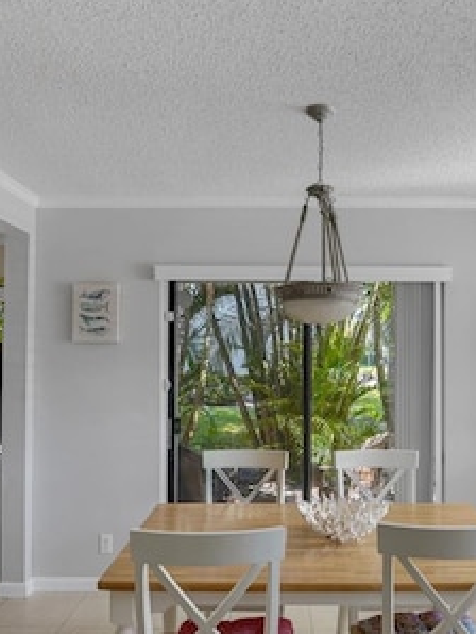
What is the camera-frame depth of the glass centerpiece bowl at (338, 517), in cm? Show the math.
Edges: (298, 510), (390, 505)
Physical size across the line of sight ≈ 35.0 cm
Size in the image = √((390 − 298)² + (510 − 505)²) = 92 px
Focal length ≈ 660 px
Depth = focal length × physical size / size in the image = 660 × 35.0 / 92 = 251.1 cm
